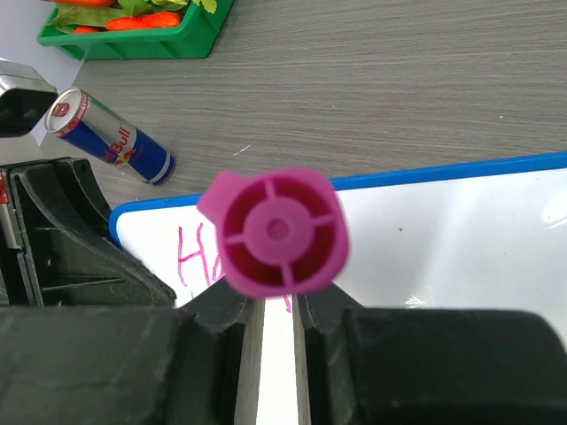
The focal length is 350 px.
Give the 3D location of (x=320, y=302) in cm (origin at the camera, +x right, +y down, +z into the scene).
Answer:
(0.9, 2.2, 8.6)

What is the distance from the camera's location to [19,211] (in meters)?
0.20

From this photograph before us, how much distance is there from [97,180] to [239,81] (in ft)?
0.80

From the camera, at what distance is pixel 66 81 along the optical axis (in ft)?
2.08

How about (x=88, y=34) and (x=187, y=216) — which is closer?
(x=187, y=216)

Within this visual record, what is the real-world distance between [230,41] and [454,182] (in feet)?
1.35

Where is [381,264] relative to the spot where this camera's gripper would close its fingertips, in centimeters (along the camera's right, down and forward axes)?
(5.0, 0.8, 2.1)

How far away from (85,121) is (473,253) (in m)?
0.34

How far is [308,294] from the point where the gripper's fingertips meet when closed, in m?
0.06

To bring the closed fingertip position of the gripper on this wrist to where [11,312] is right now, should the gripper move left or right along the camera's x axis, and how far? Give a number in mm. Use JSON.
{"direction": "left", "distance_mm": 25}

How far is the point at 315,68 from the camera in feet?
1.27

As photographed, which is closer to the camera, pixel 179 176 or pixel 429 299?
pixel 429 299

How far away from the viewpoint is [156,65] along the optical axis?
0.52 meters

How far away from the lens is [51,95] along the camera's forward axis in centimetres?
22.1

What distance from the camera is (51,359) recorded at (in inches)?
1.23

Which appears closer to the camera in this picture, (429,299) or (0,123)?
(429,299)

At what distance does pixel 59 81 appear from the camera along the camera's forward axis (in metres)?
0.63

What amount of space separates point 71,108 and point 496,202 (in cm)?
35.6

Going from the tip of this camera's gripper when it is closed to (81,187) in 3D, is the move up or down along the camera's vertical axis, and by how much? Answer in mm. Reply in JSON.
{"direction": "up", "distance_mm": 35}

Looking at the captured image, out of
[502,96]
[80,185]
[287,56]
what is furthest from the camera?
[287,56]

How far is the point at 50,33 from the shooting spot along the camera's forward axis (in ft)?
1.95

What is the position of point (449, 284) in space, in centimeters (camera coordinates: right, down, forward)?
(7.8, 3.4, 16.3)

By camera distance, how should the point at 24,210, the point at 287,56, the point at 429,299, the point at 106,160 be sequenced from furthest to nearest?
the point at 287,56, the point at 106,160, the point at 24,210, the point at 429,299

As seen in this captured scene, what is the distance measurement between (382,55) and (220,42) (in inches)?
9.23

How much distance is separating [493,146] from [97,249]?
308mm

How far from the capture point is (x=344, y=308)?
8.1cm

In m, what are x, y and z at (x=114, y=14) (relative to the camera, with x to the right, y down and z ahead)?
(-0.253, -0.294, 0.510)
